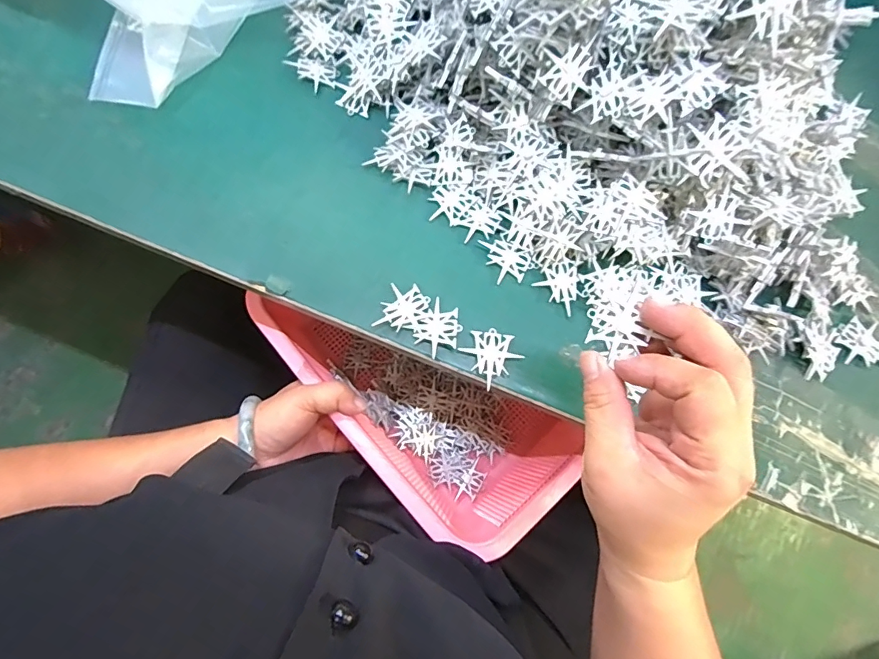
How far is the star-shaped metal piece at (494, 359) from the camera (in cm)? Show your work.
Edges: (471, 331), (507, 374)
Real span ≈ 3.8 cm
Span in pixels = √((507 - 471)² + (374 - 331)²) = 56 px
Focal length ≈ 460 px
Distance = focal length · real span / span in pixels = 460 · 3.8 / 56 = 31.2 cm
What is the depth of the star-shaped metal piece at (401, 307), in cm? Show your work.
Edges: (416, 284), (395, 330)
Real span ≈ 3.4 cm
Span in pixels = √((416 - 395)² + (330 - 284)²) = 51 px
Distance = focal length · real span / span in pixels = 460 · 3.4 / 51 = 30.7 cm
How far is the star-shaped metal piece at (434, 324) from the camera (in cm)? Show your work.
Edges: (437, 297), (433, 359)
Real span ≈ 4.2 cm
Span in pixels = √((437 - 433)² + (359 - 297)²) = 62 px
Distance = focal length · real span / span in pixels = 460 · 4.2 / 62 = 31.2 cm
